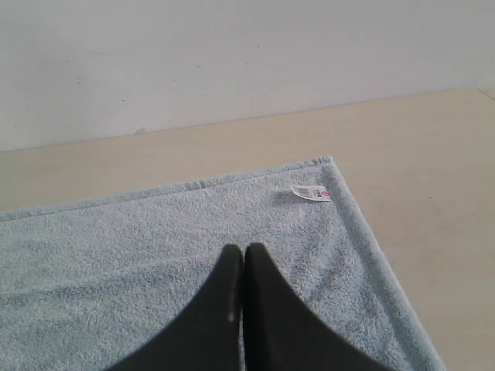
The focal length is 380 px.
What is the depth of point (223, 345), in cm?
6.6
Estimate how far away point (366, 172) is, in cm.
48.9
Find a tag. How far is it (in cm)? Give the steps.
Position in the image: (311, 192)
Endpoints: (292, 192), (328, 193)
Span in pixels = sqrt((328 - 292)**2 + (193 - 192)**2) = 36 px
Real span ~ 4.3 cm
Distance = focal length * real span / span in pixels = 380 * 4.3 / 36 = 45.4 cm
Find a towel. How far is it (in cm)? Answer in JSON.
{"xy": [115, 246], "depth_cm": 42.6}
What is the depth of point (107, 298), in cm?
36.4
